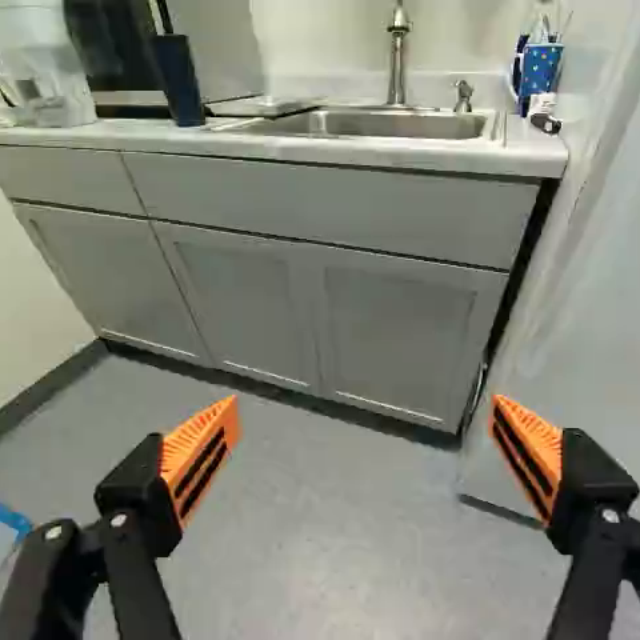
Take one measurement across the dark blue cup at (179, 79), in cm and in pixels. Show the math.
Physical size ≈ 7.5 cm
Edges: (161, 84), (195, 76)
Size in the image = sqrt((195 - 161)^2 + (84 - 76)^2) = 35 px
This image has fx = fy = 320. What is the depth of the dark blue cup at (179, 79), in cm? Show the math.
Distance from the camera = focal length * physical size / size in the image = 320 * 7.5 / 35 = 68.6 cm
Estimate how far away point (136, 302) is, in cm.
111.2
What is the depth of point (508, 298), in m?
0.702
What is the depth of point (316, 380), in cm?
106.3
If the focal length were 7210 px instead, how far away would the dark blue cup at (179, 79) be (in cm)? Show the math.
Distance from the camera = focal length * physical size / size in the image = 7210 * 7.5 / 35 = 1545.0 cm
